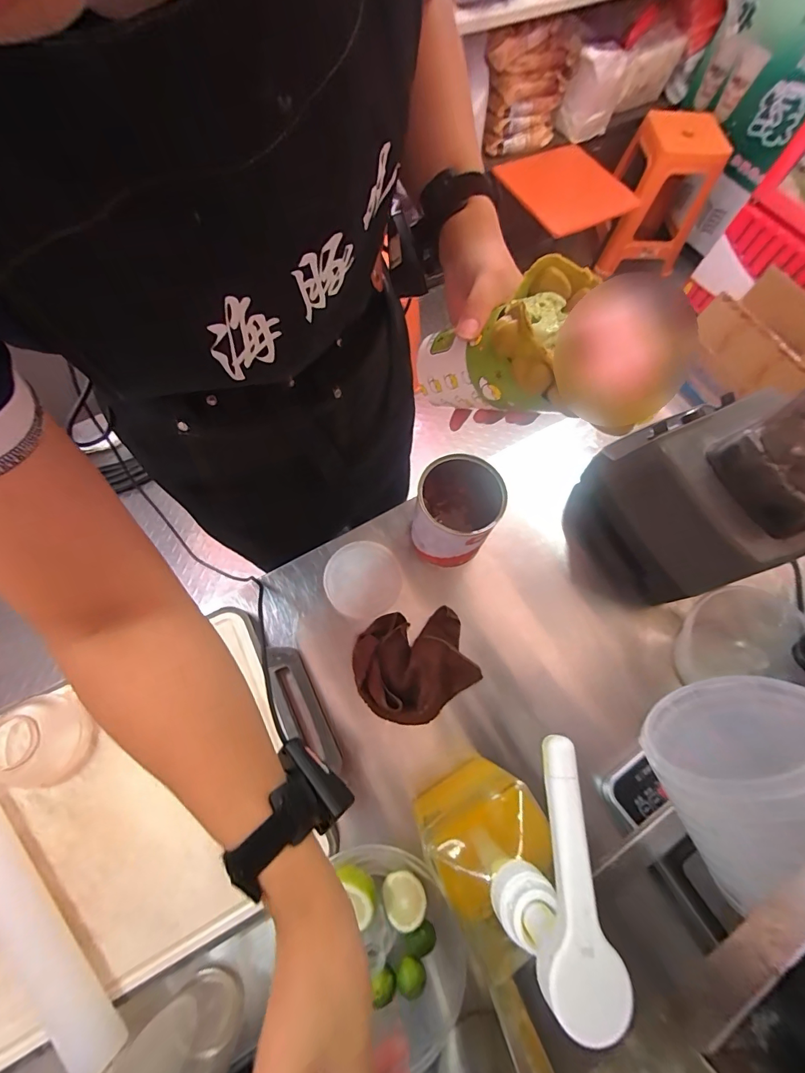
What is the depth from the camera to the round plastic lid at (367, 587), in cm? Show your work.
Edge pixels: (366, 540), (366, 625)
True size across the view ≈ 11.3 cm
Size in the image = 625 - 540 = 85 px
Focal length ≈ 410 px
Distance = focal length × true size / size in the image = 410 × 11.3 / 85 = 54.5 cm
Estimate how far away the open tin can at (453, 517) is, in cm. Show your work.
Edge pixels: (459, 453), (459, 565)
True size across the view ≈ 14.0 cm
Size in the image = 565 - 453 = 112 px
Distance = focal length × true size / size in the image = 410 × 14.0 / 112 = 51.2 cm
